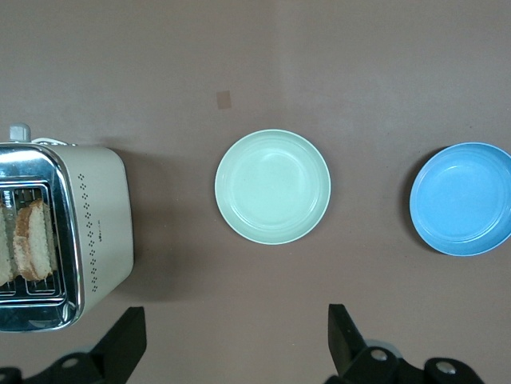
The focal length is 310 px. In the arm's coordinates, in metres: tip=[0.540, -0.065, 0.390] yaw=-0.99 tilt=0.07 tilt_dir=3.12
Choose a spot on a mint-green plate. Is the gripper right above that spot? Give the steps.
Mint-green plate: at (273, 187)
Spot straight below the gripper: (260, 198)
Offset right in the image ≈ 0.022 m
Offset up in the image ≈ 0.019 m
Image right, in the arm's axes = (cos(yaw), sin(yaw)) = (cos(-0.99), sin(-0.99)) = (0.549, -0.836)
Image up, in the arm's axes = (-sin(yaw), cos(yaw)) = (0.836, 0.549)
Move = offset right * image right + offset up * image up = 0.022 * (0.549, -0.836) + 0.019 * (0.836, 0.549) = (0.028, -0.008) m
New position = tip + move = (0.540, -0.065) + (0.028, -0.008) = (0.568, -0.073) m
Distance to move = sqrt(0.028^2 + (-0.008)^2) = 0.029 m
Lined up (within 0.02 m)? 0.029 >= 0.02, so no
